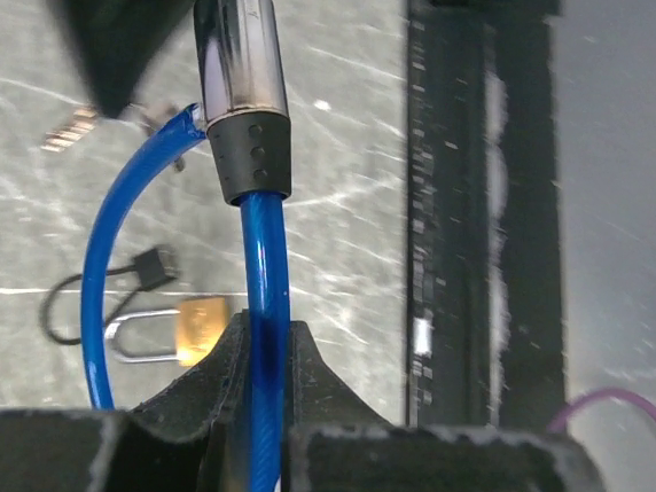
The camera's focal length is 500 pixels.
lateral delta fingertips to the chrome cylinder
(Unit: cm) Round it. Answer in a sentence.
In the left-right direction, the chrome cylinder is displaced from the claw by 1 cm left.
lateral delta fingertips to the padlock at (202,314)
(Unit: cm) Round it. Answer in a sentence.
In the left-right direction, the padlock at (202,314) is displaced from the claw by 8 cm left.
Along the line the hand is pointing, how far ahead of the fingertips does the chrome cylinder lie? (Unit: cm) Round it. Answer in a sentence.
The approach-axis offset between the TCP and the chrome cylinder is 4 cm.
